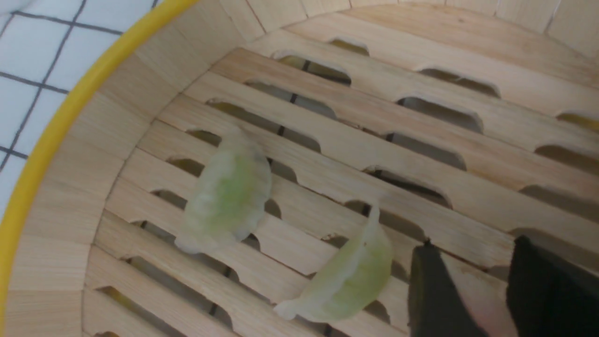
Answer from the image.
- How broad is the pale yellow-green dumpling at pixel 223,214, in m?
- approximately 0.026 m
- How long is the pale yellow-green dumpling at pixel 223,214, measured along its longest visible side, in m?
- approximately 0.045 m
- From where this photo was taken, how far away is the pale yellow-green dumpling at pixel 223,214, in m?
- approximately 0.149 m
